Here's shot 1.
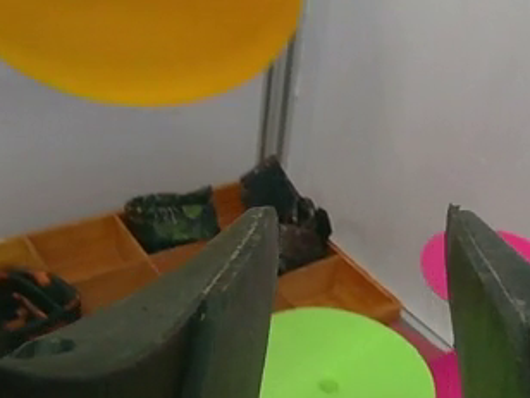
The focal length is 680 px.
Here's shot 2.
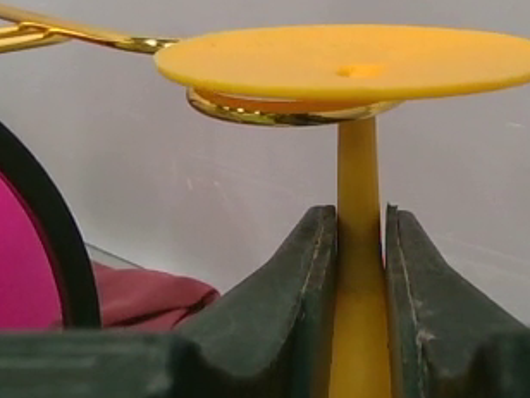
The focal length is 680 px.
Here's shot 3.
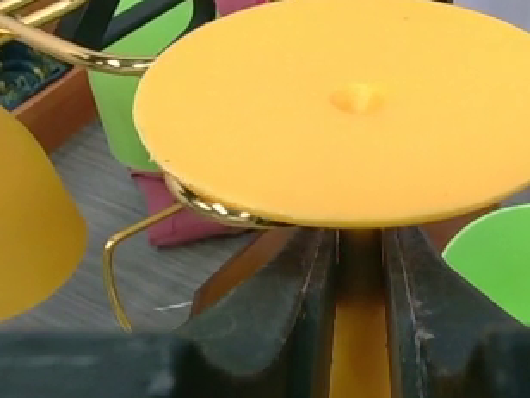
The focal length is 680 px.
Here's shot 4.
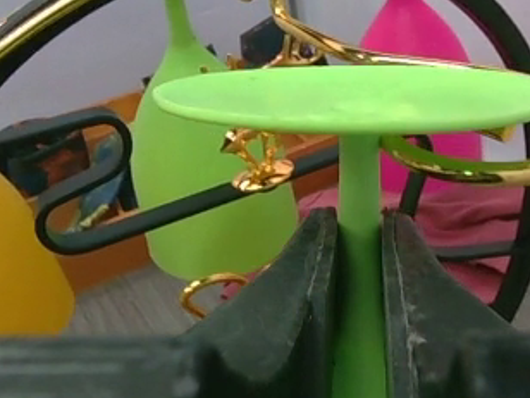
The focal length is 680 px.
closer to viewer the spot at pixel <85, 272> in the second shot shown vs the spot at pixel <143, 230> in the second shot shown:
the spot at pixel <85, 272> in the second shot shown
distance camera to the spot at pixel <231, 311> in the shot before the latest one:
9.2cm
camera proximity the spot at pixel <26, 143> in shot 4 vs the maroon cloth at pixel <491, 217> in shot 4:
the spot at pixel <26, 143> in shot 4
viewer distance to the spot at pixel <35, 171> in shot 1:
70.2cm
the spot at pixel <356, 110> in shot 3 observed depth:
11.0cm
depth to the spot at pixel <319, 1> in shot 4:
79.5cm
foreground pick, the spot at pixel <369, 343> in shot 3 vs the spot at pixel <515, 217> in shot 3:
the spot at pixel <369, 343> in shot 3
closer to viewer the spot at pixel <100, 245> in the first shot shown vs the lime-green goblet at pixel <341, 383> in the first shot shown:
the lime-green goblet at pixel <341, 383> in the first shot shown
